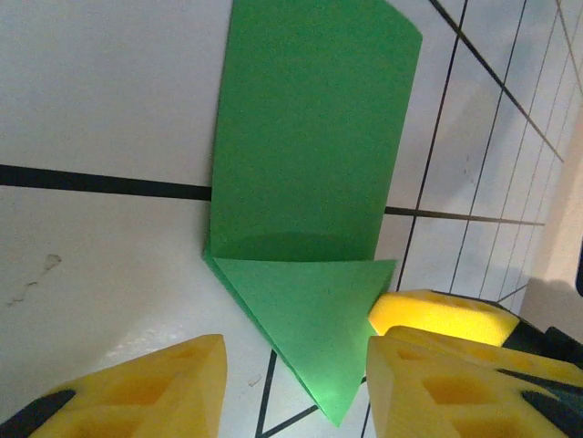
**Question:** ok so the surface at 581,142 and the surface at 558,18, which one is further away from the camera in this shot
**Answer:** surface at 581,142

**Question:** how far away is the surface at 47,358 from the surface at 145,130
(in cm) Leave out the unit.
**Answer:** 5.8

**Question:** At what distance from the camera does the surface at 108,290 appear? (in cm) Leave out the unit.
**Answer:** 8.9

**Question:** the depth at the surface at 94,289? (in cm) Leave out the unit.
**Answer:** 8.6

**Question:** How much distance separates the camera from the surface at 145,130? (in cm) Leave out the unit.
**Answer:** 8.6

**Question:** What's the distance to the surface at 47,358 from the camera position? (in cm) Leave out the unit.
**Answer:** 8.2

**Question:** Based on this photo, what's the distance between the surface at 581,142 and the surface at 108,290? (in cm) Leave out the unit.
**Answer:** 74.3

